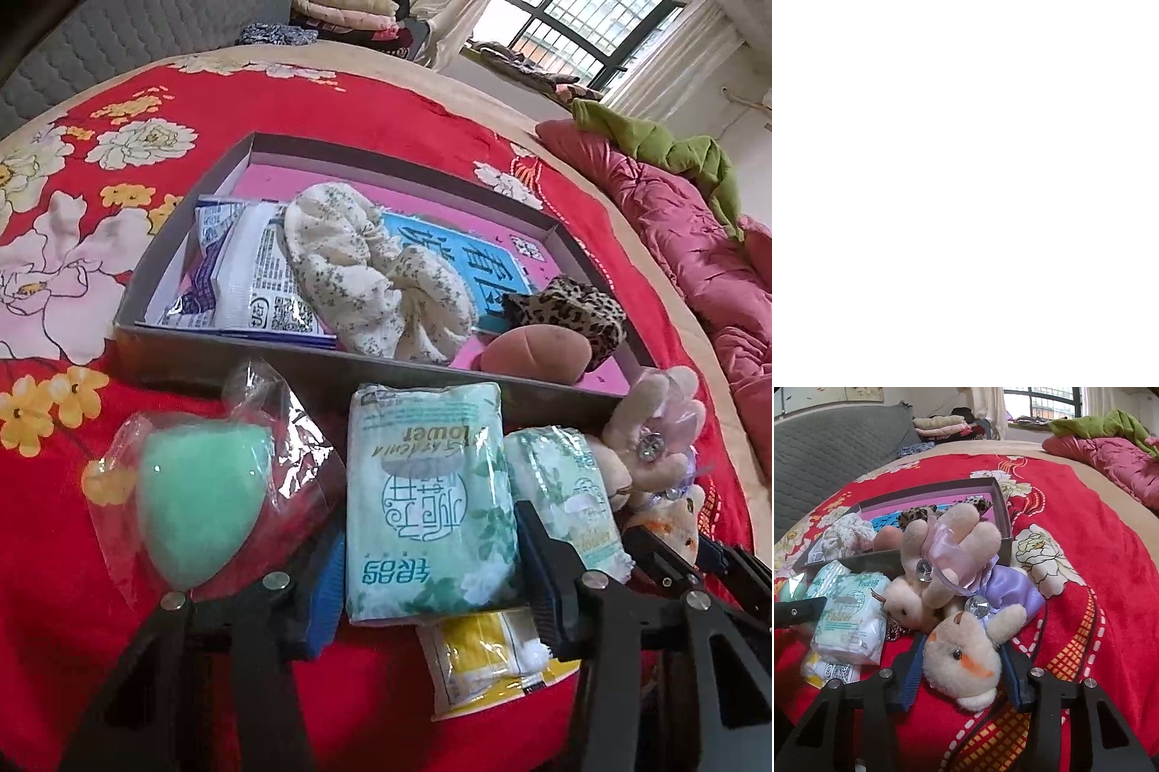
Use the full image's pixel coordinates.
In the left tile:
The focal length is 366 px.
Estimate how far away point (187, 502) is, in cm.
7.2
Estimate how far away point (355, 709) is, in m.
0.088
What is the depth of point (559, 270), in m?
0.306
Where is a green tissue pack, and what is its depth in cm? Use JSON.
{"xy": [426, 505], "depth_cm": 10.0}
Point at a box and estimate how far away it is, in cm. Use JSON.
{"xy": [334, 366], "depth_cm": 11.6}
